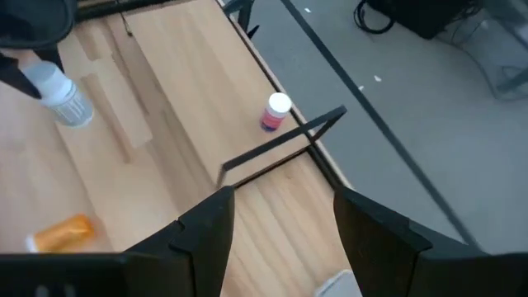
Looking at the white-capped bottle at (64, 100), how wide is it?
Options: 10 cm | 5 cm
5 cm
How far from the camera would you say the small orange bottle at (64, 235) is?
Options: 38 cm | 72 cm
38 cm
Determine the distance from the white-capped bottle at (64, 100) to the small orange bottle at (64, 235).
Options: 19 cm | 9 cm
19 cm
